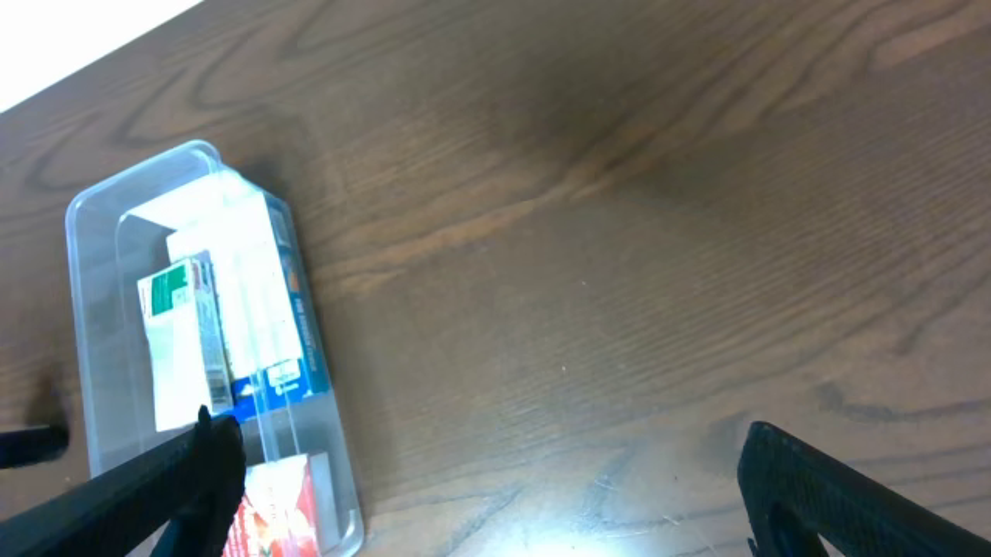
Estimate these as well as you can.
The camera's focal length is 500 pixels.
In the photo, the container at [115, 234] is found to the left of the gripper.
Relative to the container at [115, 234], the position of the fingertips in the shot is lower.
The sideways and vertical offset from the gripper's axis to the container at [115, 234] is 29.2 cm to the left and 5.9 cm down.
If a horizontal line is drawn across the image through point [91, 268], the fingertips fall below it.
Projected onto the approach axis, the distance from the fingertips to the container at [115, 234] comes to 28.9 cm.
